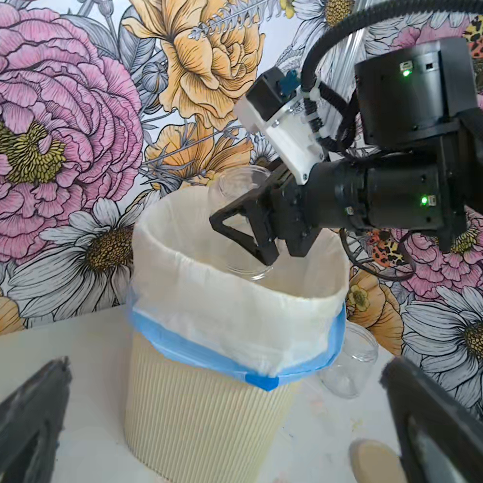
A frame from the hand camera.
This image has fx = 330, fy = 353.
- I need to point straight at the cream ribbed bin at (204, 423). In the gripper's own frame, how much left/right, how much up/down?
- 0.030 meters to the left / 0.286 meters down
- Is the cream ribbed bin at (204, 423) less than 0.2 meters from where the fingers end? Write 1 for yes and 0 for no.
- 0
